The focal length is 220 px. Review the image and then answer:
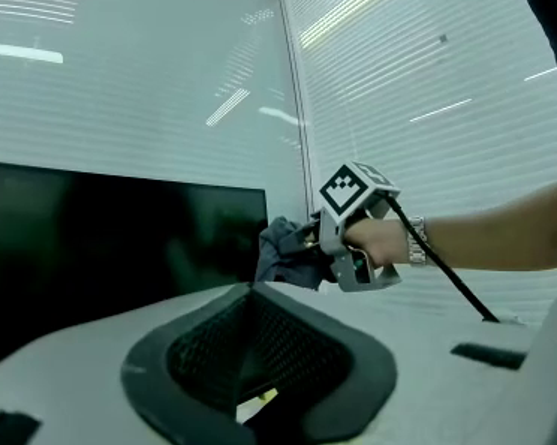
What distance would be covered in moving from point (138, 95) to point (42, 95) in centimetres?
21.9

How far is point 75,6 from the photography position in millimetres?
257

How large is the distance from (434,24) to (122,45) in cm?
83.5

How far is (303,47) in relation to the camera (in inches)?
29.46

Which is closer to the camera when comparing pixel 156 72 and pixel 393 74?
pixel 156 72

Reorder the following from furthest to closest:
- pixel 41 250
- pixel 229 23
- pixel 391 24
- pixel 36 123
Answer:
pixel 229 23
pixel 391 24
pixel 36 123
pixel 41 250

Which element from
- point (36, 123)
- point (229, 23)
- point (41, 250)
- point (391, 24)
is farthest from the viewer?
point (229, 23)

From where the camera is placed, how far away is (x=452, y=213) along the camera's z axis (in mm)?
475

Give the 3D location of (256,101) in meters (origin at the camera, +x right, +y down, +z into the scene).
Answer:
(-0.062, -0.384, 0.645)

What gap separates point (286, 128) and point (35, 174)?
698mm

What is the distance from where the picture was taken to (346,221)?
0.301 meters

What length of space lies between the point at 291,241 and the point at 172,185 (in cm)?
20.1

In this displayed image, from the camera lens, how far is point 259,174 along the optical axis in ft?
2.115

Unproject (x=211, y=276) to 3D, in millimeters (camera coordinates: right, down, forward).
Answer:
(-101, 87, 346)

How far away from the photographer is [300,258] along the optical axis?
0.373 m

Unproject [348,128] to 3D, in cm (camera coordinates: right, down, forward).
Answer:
(22.6, -28.7, 66.1)

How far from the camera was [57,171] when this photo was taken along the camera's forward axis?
0.199 m

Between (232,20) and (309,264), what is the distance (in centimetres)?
83.0

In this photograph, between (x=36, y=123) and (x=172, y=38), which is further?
(x=172, y=38)

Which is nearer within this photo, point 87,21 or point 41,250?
point 41,250

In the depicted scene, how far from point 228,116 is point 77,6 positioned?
528 mm

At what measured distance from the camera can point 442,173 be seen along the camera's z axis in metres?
0.486

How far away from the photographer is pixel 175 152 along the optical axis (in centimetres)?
47.7
